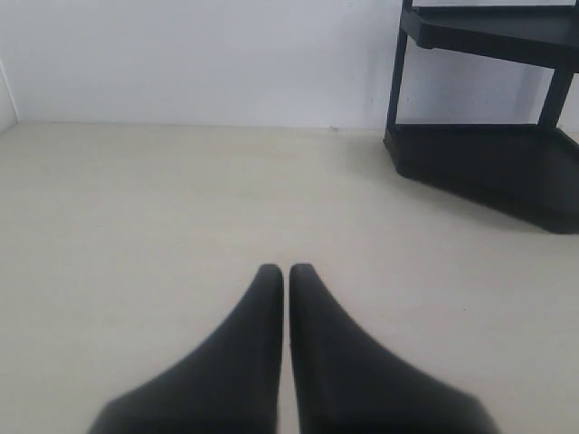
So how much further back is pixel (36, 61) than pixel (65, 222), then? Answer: ~7.6 inches.
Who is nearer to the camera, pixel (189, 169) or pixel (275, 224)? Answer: Pixel (275, 224).
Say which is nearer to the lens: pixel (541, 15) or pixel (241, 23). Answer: Pixel (541, 15).
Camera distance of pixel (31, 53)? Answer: ~26.2 inches.
